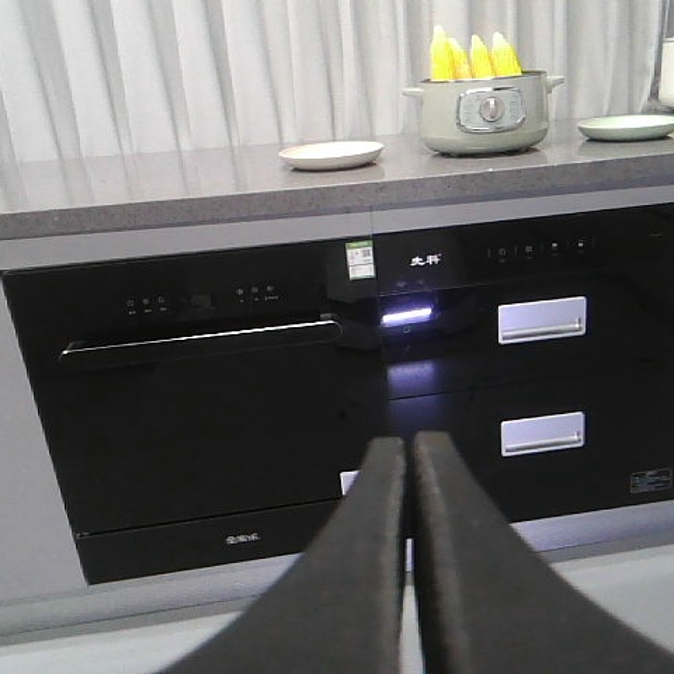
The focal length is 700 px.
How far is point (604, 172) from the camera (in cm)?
116.3
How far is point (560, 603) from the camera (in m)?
0.072
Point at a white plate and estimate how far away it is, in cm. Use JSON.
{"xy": [302, 155], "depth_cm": 133.5}
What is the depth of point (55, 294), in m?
1.118
